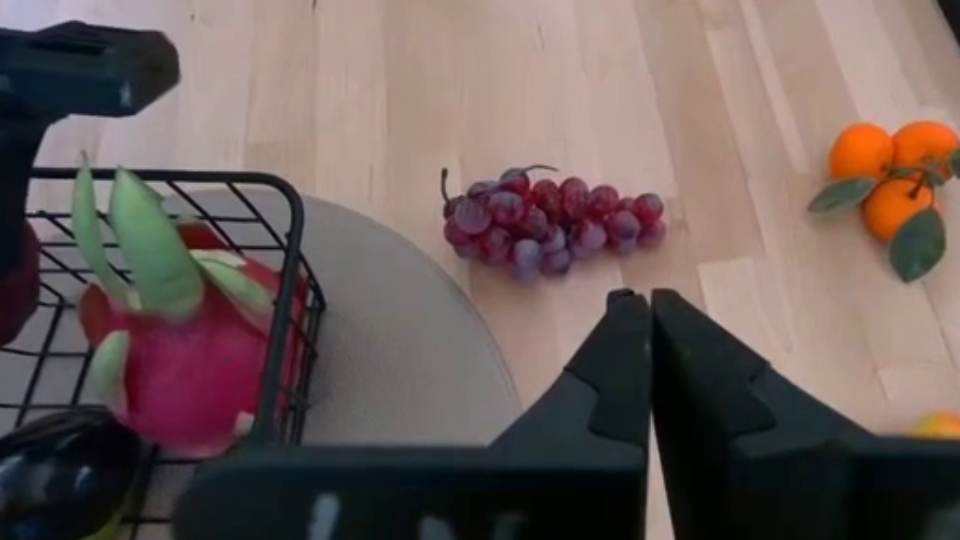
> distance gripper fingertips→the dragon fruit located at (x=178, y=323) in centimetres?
about 21 centimeters
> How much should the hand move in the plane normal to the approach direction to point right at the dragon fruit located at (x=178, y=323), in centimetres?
17 centimeters left and 6 centimeters down
